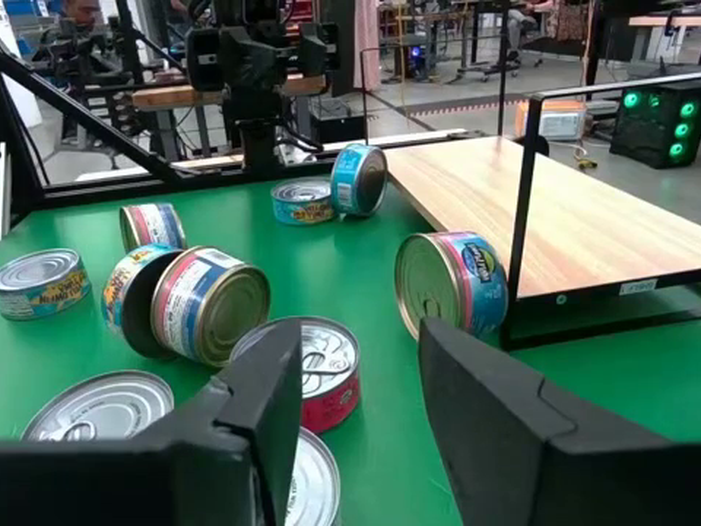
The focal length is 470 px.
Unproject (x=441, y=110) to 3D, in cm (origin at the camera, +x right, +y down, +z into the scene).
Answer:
(68.1, -115.3, 365.4)

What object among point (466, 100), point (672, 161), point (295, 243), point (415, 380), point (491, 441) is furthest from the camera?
point (466, 100)

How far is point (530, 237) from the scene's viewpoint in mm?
412

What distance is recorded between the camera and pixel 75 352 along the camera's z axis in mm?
373

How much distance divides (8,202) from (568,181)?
27.95 inches

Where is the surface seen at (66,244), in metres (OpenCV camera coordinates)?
(-0.363, -0.023, 0.578)

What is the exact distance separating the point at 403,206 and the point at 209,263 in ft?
1.132

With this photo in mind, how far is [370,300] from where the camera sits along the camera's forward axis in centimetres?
42.6

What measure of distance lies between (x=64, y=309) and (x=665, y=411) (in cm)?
48.2

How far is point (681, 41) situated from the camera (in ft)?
10.472

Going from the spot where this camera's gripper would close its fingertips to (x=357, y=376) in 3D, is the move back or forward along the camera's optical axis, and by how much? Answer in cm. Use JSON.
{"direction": "forward", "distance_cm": 19.7}

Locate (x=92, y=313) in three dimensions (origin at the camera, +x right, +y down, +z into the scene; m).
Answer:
(-0.241, 0.047, 0.426)

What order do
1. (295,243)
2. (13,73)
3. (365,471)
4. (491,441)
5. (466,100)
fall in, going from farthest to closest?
(466,100) > (13,73) > (295,243) > (365,471) > (491,441)

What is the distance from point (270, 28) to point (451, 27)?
479.5cm

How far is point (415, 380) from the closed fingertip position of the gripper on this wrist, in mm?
236

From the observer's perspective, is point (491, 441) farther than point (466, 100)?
No

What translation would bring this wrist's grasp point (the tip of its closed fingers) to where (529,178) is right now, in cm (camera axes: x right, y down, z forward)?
(9.8, -6.5, 16.4)

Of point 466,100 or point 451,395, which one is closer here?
point 451,395

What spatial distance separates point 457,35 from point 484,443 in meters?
5.315

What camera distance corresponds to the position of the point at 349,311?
41.0 centimetres

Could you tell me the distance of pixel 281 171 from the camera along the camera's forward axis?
74.6 centimetres

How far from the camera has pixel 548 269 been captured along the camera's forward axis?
0.364 metres

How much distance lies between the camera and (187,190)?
0.733 meters

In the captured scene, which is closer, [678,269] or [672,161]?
[678,269]

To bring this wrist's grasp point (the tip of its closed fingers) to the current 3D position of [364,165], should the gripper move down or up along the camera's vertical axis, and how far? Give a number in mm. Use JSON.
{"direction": "up", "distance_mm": 129}

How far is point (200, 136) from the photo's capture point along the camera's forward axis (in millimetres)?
2604

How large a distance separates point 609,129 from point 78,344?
4.159 metres
